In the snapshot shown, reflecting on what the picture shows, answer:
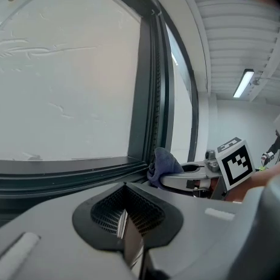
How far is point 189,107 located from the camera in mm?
1407

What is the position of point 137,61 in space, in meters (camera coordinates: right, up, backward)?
(0.004, 0.287, -0.277)

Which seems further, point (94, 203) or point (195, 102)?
point (195, 102)

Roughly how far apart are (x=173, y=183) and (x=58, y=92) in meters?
0.287

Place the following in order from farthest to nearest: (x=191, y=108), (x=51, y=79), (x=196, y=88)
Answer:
(x=196, y=88)
(x=191, y=108)
(x=51, y=79)

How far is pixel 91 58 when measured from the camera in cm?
14.8

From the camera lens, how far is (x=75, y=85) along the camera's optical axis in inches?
5.29

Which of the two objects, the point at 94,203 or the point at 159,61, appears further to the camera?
the point at 159,61

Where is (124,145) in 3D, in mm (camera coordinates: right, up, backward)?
(-47, -17, -265)

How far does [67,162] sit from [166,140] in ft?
0.833

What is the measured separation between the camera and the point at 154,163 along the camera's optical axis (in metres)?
0.201

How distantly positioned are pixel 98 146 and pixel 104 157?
0.034 m

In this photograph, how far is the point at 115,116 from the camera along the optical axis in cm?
22.8

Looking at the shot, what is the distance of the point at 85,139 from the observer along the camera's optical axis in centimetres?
16.8

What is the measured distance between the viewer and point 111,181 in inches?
5.71

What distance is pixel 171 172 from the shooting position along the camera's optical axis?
0.656 feet

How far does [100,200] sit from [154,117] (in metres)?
0.226
